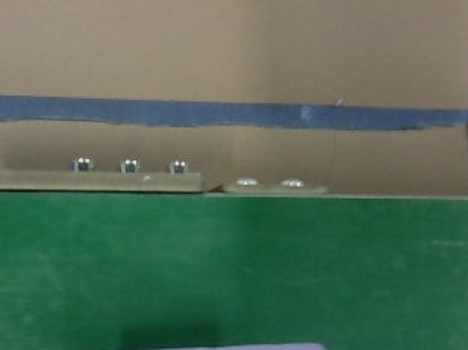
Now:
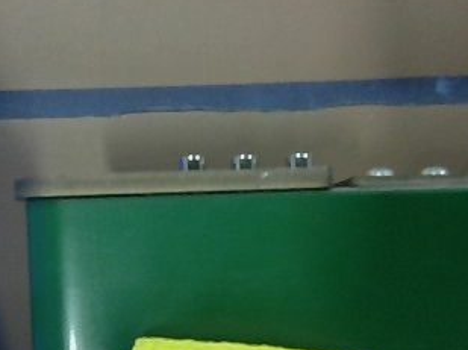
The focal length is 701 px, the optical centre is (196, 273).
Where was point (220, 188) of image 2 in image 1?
[107, 190]
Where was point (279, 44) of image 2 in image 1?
[165, 66]
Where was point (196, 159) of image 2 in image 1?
[86, 162]
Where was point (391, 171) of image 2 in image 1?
[256, 182]
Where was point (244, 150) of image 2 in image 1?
[129, 157]
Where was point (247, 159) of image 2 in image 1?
[132, 164]
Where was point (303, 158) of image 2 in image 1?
[181, 166]
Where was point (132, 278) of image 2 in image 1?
[25, 267]
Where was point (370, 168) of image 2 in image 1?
[238, 178]
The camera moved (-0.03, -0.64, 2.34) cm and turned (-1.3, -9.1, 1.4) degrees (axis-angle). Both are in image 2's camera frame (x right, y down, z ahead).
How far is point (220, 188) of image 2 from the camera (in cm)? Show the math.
Same point in image 1: (107, 190)
Lens distortion: small
Without the rotation = (107, 190) rotated by (1.3, 9.1, -1.4) degrees = (217, 175)
Disparity in y = 175 − 188 = -13 px
Pixels from centre = 175 − 273 = -98 px
Depth = (focal length × move down − pixels from centre × move ahead) / disparity = (701 × (-0.64) − (-98) × 2.34) / (-13) = (-448.64 − (-229.32)) / (-13) = -219.32 / (-13) = 16.9 cm
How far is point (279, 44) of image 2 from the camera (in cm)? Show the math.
Same point in image 1: (165, 66)
Lens distortion: small
Without the rotation = (165, 66) rotated by (1.3, 9.1, -1.4) degrees = (272, 47)
Disparity in x = 272 − 279 = -7 px, too small to triangulate
Estimated depth ≈ 24.4 cm
